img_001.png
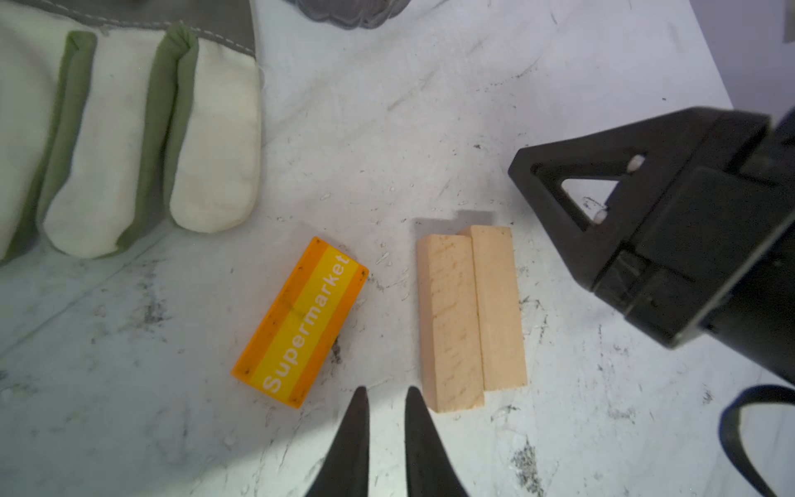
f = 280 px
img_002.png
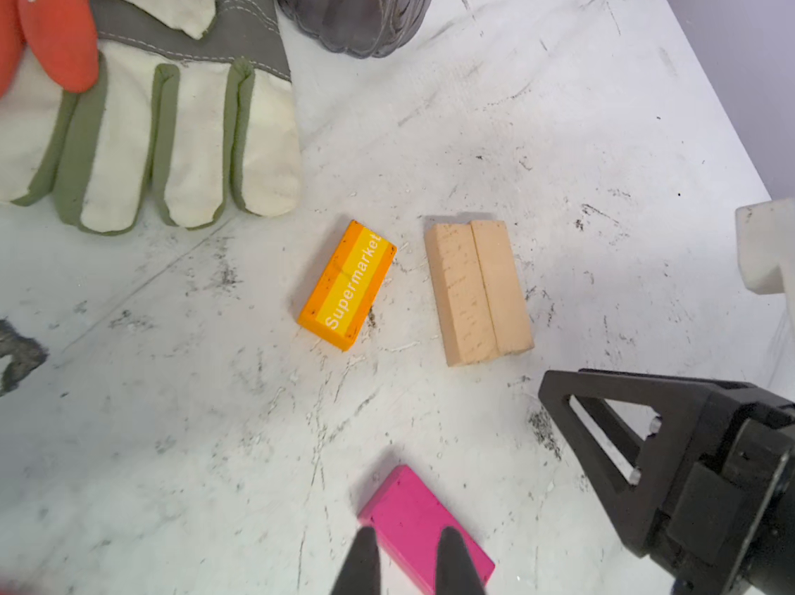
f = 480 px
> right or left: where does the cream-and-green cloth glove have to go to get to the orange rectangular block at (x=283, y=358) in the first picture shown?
right
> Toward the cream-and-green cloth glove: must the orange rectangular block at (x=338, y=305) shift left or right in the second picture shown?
left
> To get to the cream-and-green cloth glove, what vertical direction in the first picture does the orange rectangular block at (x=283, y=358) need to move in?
up
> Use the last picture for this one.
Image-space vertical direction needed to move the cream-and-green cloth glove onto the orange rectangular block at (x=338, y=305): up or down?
down
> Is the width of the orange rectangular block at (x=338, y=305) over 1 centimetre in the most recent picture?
yes
